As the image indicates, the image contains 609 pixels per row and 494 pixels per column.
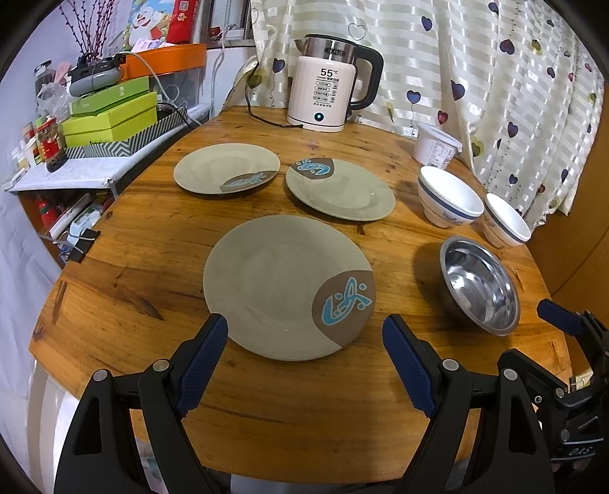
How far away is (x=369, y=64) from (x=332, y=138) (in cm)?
24.1

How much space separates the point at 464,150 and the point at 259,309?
2.499 ft

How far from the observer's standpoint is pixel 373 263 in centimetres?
24.1

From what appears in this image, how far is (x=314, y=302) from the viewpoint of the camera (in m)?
0.196

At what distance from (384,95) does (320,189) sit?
0.511m

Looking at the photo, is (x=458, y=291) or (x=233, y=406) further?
(x=458, y=291)

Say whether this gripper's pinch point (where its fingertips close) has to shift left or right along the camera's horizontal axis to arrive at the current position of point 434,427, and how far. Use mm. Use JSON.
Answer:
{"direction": "right", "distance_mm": 37}

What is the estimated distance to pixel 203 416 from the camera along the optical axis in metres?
0.124

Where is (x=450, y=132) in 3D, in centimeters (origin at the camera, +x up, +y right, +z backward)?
(41.0, 49.3, -58.8)

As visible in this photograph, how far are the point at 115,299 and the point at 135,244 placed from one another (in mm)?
69

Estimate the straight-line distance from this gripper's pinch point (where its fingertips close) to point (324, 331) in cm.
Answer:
5.3

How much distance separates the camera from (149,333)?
0.509ft

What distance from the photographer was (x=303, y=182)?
11.78 inches

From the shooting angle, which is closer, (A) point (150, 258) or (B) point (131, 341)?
(B) point (131, 341)

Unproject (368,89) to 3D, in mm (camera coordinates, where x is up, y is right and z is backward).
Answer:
(414, 163, -459)

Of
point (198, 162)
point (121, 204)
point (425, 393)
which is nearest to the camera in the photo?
point (425, 393)

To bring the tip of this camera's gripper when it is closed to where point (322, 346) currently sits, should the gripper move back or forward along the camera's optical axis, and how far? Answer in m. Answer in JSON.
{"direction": "forward", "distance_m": 0.032}

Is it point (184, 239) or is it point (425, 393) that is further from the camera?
point (184, 239)

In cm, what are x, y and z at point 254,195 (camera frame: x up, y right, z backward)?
(7.5, -6.2, -28.7)

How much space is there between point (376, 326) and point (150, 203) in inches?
11.81

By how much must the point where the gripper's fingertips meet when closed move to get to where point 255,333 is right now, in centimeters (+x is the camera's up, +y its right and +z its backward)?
(-2.4, -3.5, -3.4)

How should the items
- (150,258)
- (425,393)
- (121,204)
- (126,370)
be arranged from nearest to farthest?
(425,393) → (126,370) → (150,258) → (121,204)

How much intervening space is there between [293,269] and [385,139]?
52.2cm

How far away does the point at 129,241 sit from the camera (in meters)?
0.210

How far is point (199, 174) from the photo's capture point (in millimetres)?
288

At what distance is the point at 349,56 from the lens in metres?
0.380

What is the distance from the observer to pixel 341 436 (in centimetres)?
12.8
